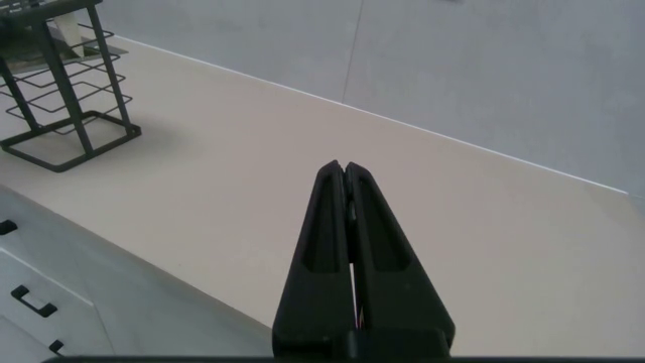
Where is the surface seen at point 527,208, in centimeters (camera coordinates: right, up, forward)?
(33.7, -4.1, 52.6)

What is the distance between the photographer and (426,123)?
736 mm

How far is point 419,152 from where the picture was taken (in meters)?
0.621

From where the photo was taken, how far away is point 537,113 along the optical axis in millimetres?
636

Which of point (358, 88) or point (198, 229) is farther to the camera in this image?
point (358, 88)

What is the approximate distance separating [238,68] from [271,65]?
4.40 inches

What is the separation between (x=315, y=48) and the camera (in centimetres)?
76.2

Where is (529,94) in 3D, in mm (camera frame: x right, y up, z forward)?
(404, 170, 622)

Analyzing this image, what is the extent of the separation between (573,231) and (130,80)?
35.61 inches

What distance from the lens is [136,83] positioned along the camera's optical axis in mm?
724

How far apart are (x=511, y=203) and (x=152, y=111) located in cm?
66.5

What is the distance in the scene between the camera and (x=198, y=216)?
0.422m

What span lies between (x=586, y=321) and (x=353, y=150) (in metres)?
0.397

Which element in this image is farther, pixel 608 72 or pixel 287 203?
pixel 608 72

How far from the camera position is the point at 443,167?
23.22 inches

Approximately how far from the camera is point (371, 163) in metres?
0.570

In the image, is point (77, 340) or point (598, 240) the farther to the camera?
point (77, 340)
